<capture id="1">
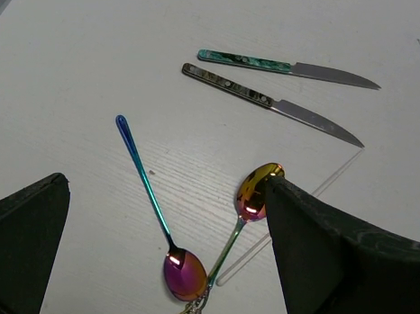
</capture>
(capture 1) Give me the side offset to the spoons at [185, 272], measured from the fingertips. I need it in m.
Right 0.012 metres.
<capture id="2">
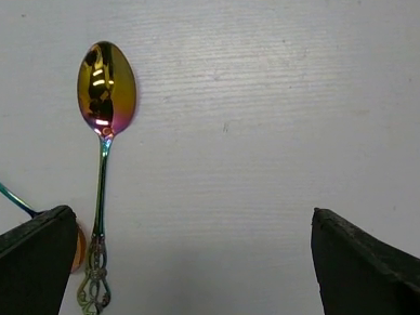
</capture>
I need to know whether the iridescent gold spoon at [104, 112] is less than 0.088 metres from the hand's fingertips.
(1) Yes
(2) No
2
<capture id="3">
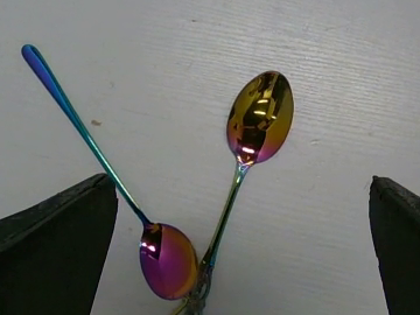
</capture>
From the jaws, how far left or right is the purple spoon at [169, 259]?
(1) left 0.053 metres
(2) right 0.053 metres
1
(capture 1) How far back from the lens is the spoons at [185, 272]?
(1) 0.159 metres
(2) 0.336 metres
2
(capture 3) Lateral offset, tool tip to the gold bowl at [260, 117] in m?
Right 0.007 metres.
